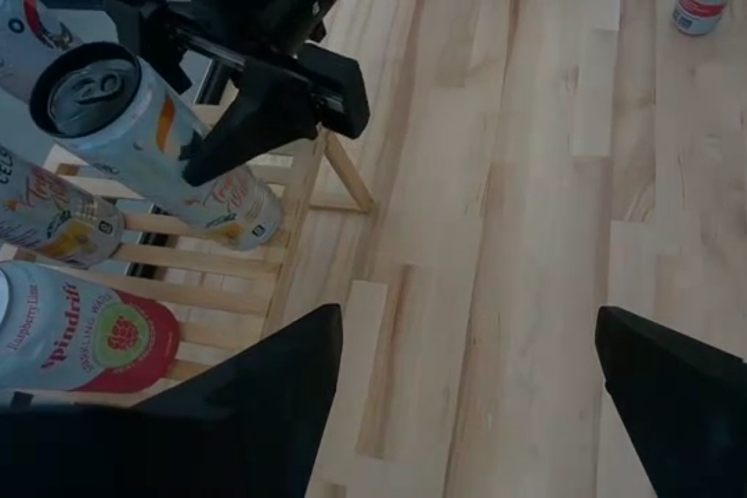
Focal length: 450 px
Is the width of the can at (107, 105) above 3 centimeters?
yes

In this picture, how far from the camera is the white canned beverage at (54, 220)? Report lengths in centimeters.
It's roughly 30.4 centimeters from the lens.

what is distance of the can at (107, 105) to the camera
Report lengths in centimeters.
I'd estimate 20.2 centimeters.

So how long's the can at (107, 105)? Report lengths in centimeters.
16.1 centimeters.

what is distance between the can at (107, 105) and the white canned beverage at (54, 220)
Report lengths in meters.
Approximately 0.159 meters.

